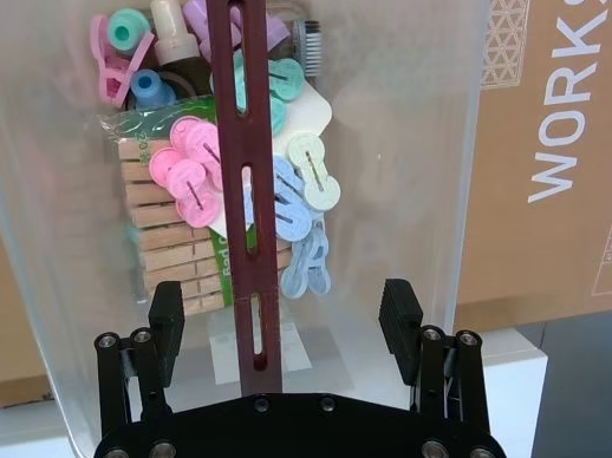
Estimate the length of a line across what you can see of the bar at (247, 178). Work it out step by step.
Actual size ≈ 1.7 cm
Edge pixels: (223, 180), (271, 177)
Size in the image = √((271 − 223)² + (180 − 177)²) = 48 px
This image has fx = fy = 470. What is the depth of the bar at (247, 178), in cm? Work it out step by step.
Distance = focal length × actual size / size in the image = 470 × 1.7 / 48 = 16.6 cm
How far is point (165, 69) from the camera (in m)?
0.298
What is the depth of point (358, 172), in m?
0.353
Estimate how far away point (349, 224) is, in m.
0.369
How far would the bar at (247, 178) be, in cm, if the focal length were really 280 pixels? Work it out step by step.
Distance = focal length × actual size / size in the image = 280 × 1.7 / 48 = 9.9 cm
